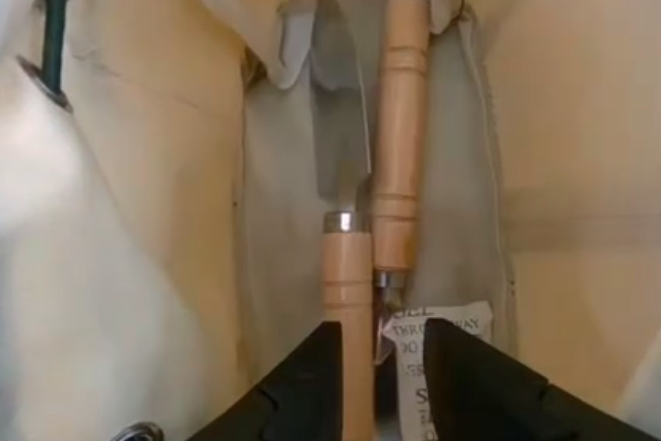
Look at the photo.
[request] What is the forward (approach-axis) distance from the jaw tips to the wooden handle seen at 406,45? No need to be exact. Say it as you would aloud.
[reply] three inches
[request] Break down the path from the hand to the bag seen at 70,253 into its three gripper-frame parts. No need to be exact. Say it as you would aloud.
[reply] left: two inches, up: one inch, back: one inch
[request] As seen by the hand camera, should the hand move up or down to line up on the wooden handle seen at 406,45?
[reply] up
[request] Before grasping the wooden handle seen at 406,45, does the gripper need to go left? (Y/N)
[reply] N
